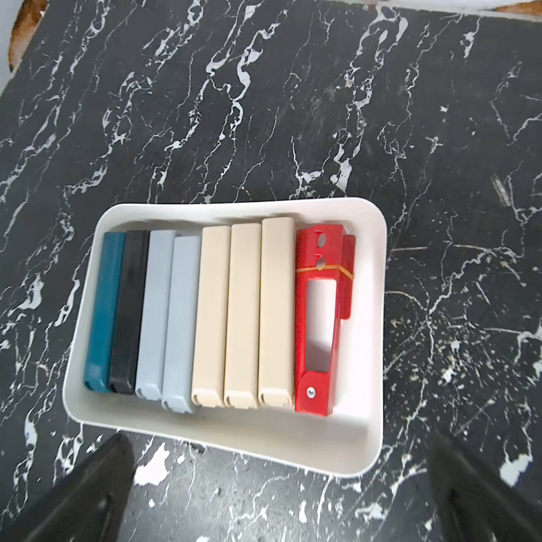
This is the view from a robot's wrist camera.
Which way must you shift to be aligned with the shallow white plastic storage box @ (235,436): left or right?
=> left
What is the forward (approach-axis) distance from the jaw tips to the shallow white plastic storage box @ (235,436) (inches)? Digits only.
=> 3.9
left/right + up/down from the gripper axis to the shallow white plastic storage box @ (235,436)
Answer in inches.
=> 1.6 left, then 5.1 down
